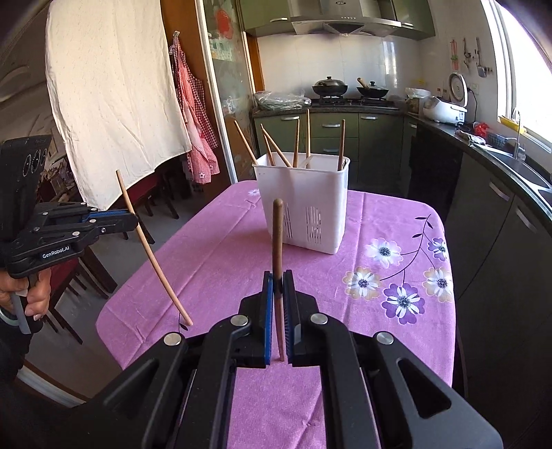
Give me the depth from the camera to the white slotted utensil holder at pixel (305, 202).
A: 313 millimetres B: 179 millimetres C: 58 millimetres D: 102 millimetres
A: 313 millimetres
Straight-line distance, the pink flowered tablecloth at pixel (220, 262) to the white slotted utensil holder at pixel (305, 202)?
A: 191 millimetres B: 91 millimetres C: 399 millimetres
A: 191 millimetres
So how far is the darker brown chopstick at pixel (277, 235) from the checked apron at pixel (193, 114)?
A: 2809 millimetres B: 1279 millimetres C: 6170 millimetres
B: 1279 millimetres
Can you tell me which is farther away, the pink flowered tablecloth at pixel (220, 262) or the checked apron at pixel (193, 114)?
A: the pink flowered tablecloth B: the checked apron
B: the checked apron
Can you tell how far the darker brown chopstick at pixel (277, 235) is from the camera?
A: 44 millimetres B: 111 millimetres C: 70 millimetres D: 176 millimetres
B: 111 millimetres
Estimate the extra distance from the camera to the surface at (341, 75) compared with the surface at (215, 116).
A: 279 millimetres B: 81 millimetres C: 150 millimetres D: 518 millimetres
D: 518 millimetres
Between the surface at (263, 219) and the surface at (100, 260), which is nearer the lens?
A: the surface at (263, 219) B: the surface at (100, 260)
A: the surface at (263, 219)
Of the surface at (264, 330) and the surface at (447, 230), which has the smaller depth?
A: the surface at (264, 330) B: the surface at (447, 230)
A: the surface at (264, 330)
